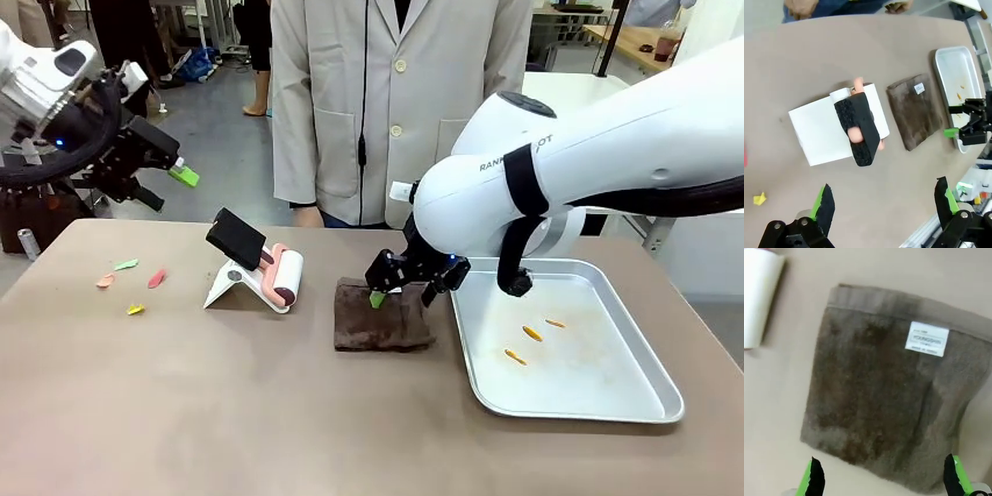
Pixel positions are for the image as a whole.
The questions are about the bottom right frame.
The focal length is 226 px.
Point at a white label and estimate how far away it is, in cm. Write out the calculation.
Location: (926, 339)
Endpoints: (924, 352), (930, 324)
Size in the image = √((930 - 924)² + (352 - 324)²) = 29 px
Physical size ≈ 2.3 cm
Depth = focal length × physical size / size in the image = 226 × 2.3 / 29 = 17.9 cm
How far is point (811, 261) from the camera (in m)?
0.209
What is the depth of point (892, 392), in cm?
19.3
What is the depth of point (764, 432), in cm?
26.1
